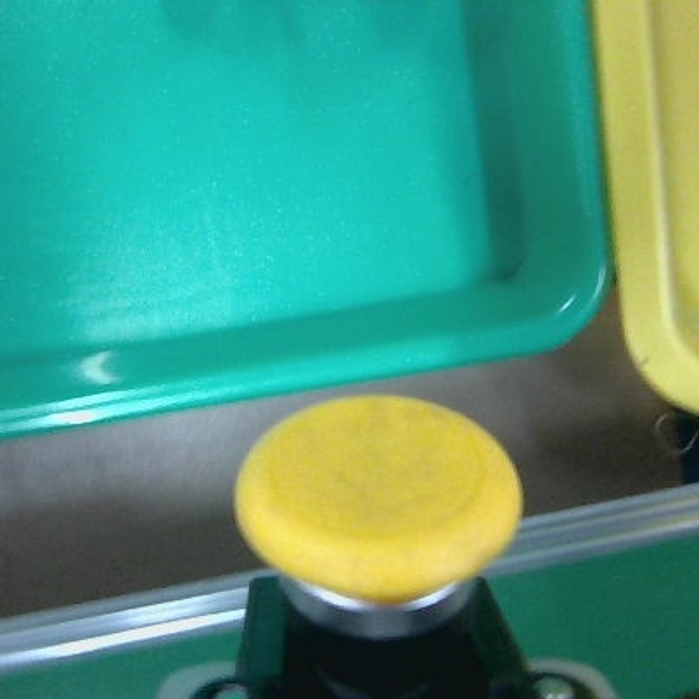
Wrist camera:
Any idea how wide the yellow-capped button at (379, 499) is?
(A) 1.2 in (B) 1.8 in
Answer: B
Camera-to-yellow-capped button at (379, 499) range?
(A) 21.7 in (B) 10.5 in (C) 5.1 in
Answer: C
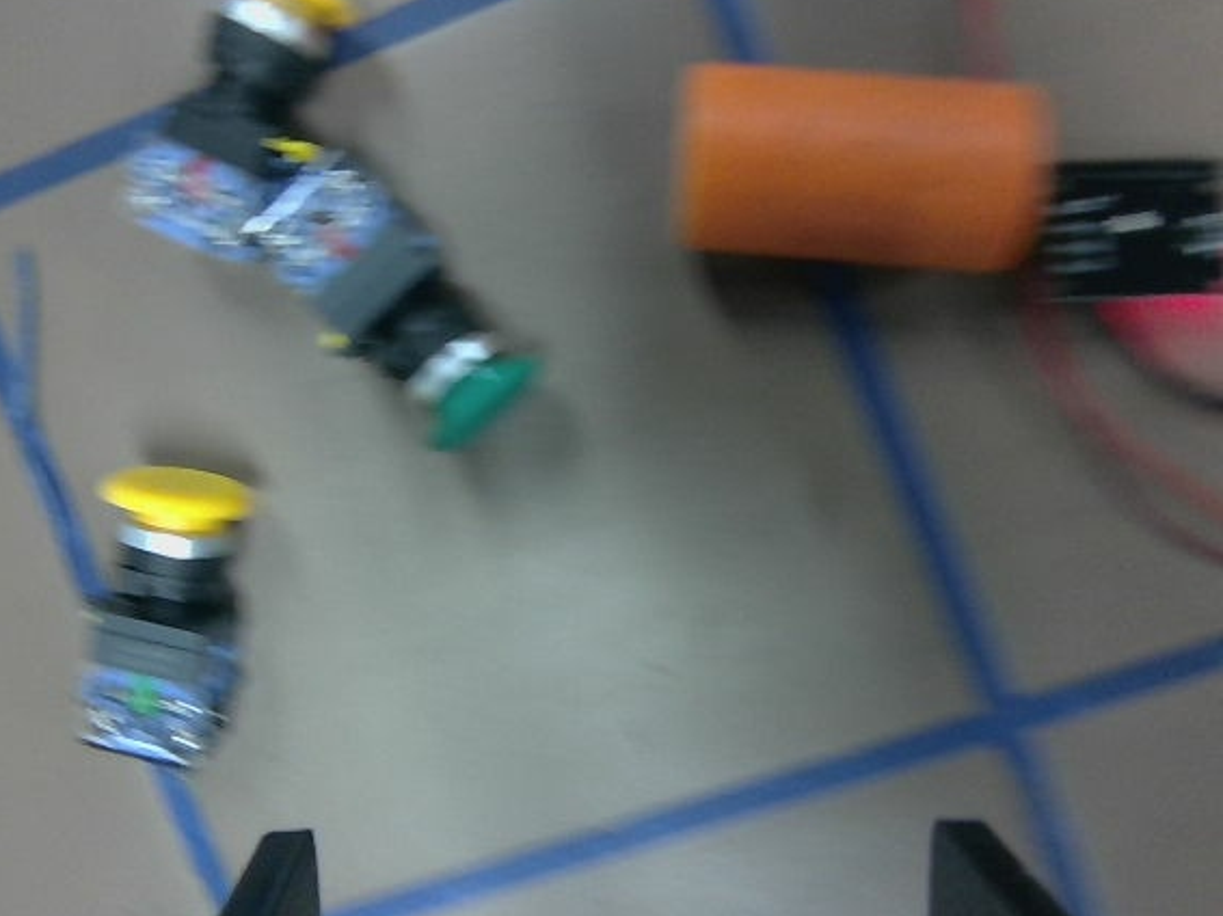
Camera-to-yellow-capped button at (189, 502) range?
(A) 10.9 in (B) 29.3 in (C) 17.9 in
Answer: A
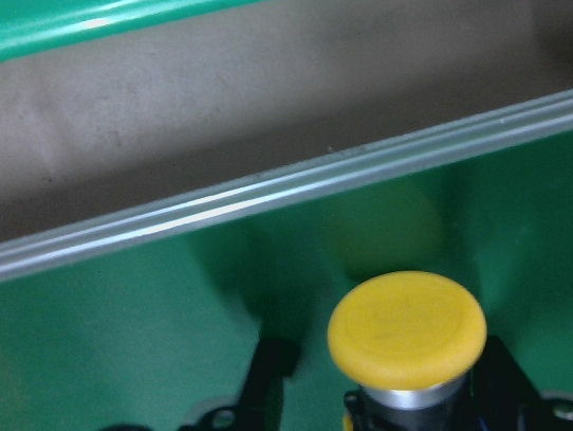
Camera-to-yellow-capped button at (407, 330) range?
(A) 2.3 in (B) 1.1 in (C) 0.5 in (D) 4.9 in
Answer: D
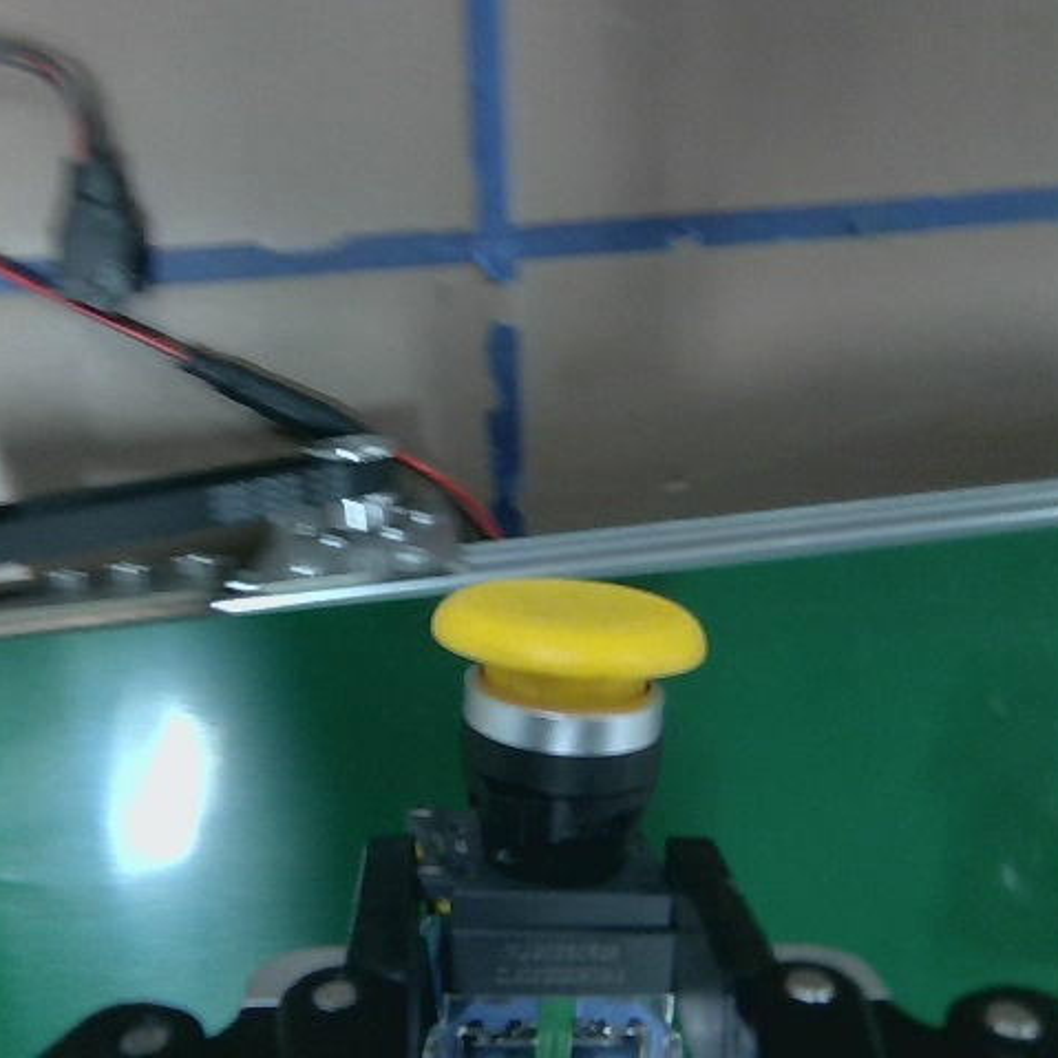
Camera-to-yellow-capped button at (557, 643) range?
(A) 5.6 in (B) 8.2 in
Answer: A
